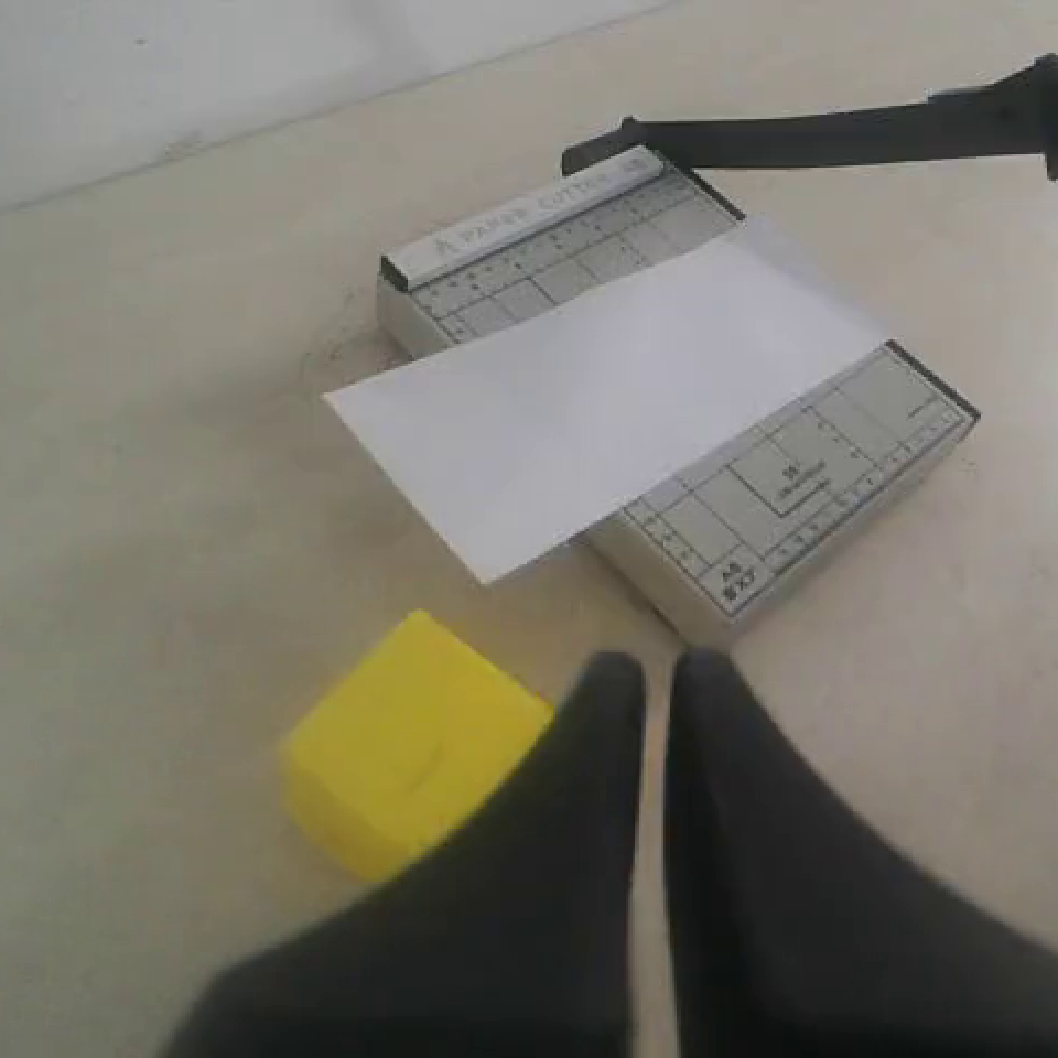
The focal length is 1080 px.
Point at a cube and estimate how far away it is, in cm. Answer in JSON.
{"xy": [402, 741], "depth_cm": 34.1}
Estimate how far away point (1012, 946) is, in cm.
6.0
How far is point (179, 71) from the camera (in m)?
0.533
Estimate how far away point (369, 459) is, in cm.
47.7
